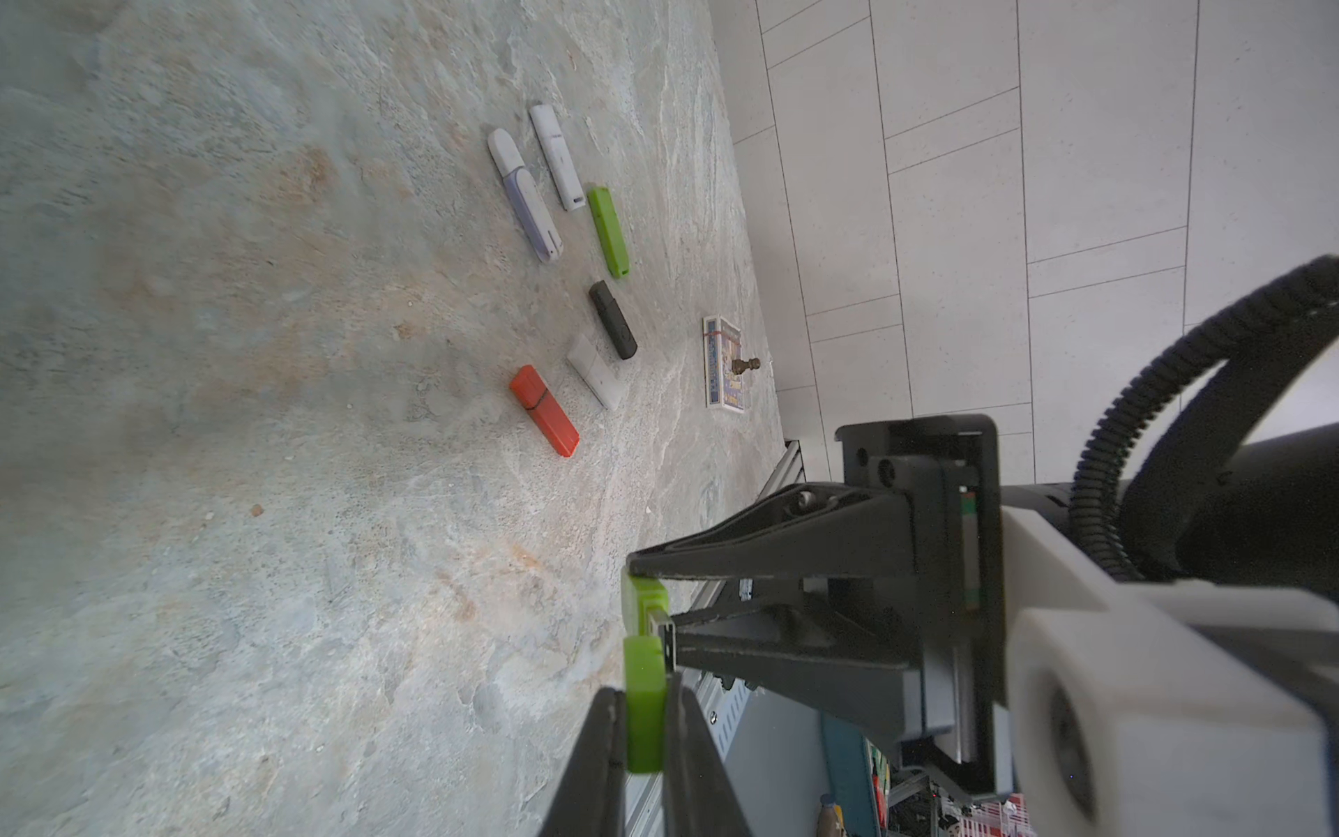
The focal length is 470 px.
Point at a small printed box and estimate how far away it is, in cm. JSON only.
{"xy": [718, 333], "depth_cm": 45.2}
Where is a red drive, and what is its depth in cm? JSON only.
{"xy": [537, 399], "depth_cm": 25.3}
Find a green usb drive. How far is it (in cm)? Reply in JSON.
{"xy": [602, 201], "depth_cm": 31.8}
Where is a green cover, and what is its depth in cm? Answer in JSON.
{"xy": [644, 658], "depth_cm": 9.7}
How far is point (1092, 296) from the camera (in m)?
0.523
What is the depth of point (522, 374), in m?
0.248
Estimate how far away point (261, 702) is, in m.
0.148
